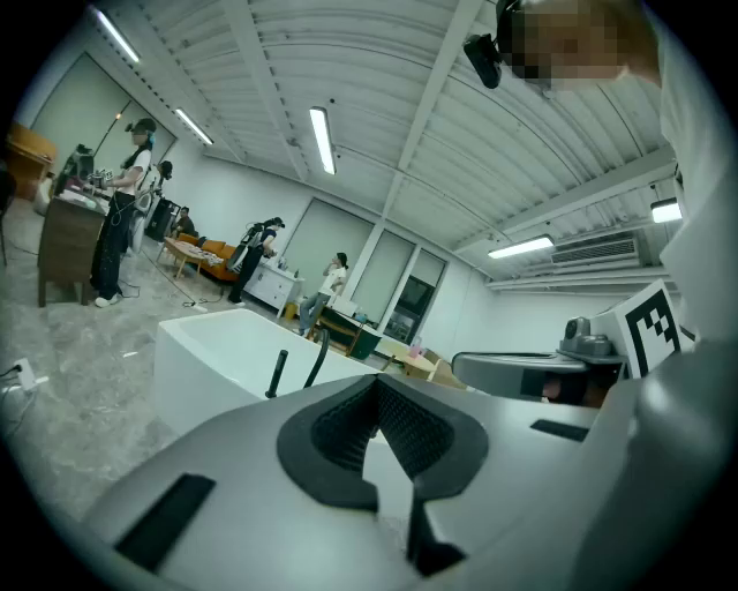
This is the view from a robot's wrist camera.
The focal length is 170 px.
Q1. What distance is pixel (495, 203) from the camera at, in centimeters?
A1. 185.4 cm

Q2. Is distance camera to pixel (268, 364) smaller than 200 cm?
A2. yes

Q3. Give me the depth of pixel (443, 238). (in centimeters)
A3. 338.6 cm

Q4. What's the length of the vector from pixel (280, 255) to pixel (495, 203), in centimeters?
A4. 380.3 cm

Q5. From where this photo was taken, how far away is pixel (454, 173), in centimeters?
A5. 176.3 cm

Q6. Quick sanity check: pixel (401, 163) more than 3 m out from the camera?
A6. no

